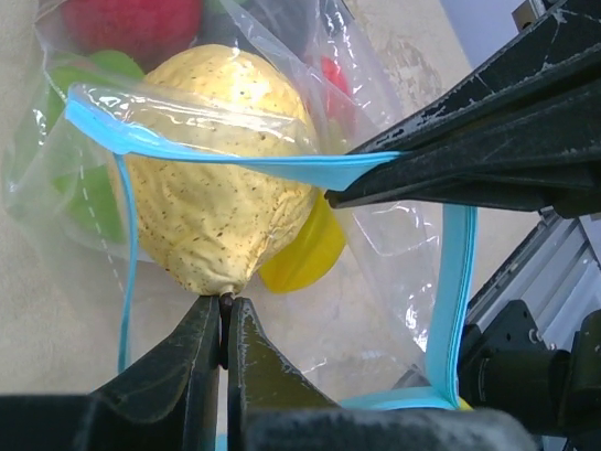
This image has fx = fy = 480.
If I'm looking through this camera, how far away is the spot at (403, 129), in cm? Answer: 14.0 cm
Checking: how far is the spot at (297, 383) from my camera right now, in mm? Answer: 82 mm
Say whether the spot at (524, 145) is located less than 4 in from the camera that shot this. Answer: no
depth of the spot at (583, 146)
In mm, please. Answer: 119 mm
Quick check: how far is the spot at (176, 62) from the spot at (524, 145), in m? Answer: 0.103 m
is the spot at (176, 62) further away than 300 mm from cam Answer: no
